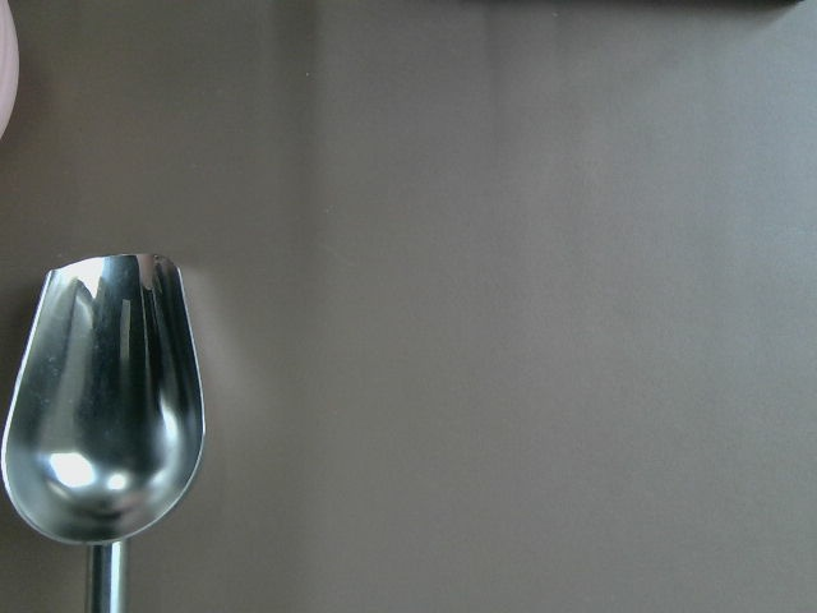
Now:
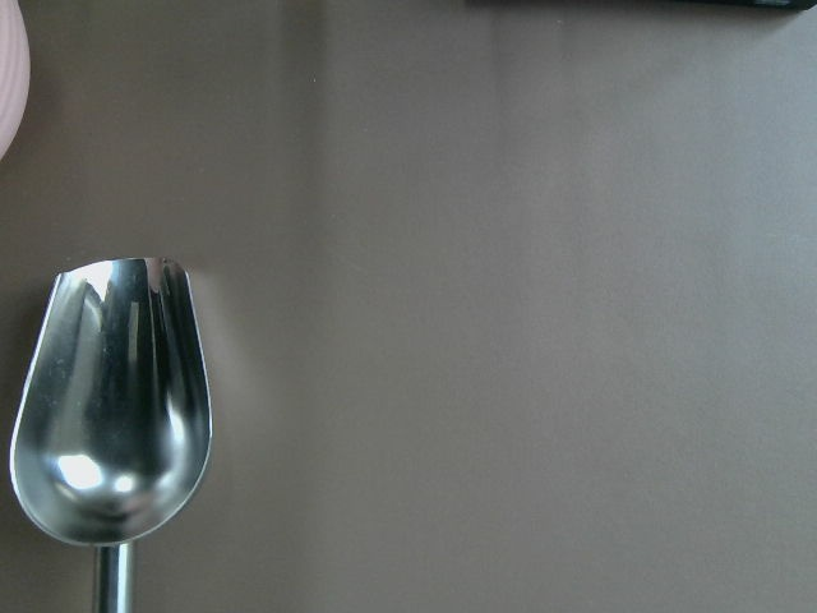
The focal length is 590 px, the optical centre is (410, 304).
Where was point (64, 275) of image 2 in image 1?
[55, 272]
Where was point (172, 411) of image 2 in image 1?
[165, 409]
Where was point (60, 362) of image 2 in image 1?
[52, 359]
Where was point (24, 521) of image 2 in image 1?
[15, 520]
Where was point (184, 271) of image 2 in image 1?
[176, 268]
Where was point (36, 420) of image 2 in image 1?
[27, 419]
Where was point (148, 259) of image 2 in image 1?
[140, 256]
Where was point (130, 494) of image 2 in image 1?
[123, 492]
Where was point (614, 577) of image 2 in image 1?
[611, 573]
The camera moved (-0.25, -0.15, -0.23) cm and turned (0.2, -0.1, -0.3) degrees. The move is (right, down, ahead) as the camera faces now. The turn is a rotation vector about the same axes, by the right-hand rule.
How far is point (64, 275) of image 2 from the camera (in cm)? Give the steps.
In image 1: (55, 272)
Lens distortion: small
Without the rotation = (55, 272) rotated by (-0.2, 0.1, 0.3) degrees = (57, 272)
Disparity in x = 57 - 64 = -7 px, too small to triangulate
Depth by eye ≈ 30.5 cm
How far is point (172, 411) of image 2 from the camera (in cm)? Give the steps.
In image 1: (165, 409)
Lens distortion: small
Without the rotation = (165, 409) rotated by (-0.2, 0.1, 0.3) degrees = (166, 410)
Disparity in x = 166 - 172 = -6 px, too small to triangulate
Depth by eye ≈ 30.6 cm
